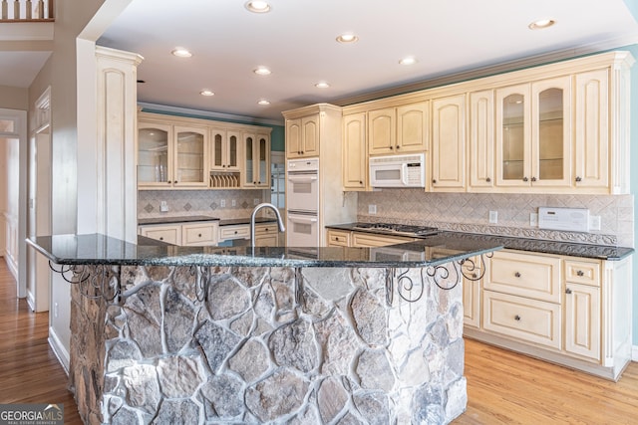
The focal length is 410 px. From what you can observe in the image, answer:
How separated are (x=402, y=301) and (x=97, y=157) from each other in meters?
2.31

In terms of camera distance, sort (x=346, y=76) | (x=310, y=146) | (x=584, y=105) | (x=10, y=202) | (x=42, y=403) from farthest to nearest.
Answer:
(x=10, y=202) > (x=310, y=146) > (x=346, y=76) > (x=584, y=105) > (x=42, y=403)

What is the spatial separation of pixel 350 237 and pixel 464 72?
7.01 feet

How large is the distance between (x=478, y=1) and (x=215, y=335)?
252cm

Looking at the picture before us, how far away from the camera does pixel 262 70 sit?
13.1ft

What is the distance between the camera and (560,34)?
10.3 feet

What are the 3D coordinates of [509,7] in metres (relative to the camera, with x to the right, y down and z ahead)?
(1.24, -1.34, 2.66)

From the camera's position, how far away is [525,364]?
132 inches

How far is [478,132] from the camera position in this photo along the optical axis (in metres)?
3.89

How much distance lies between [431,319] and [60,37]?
3.47 meters

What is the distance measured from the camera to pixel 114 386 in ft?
6.55

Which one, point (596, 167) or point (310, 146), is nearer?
point (596, 167)

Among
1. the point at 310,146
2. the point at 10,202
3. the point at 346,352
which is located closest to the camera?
the point at 346,352

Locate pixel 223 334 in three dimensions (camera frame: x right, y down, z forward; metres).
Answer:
(-0.46, 0.60, 1.99)

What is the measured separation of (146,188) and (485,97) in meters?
4.14

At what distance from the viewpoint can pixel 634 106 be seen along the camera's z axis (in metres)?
3.24

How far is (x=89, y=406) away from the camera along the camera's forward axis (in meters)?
2.31

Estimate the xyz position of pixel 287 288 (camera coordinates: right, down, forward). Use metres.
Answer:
(-0.15, 0.37, 1.97)

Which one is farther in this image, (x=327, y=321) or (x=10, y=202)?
(x=10, y=202)

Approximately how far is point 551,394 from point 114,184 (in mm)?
3445

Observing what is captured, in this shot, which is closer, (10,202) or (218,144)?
(218,144)

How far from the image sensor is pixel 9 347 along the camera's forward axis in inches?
145

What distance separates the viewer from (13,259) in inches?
265
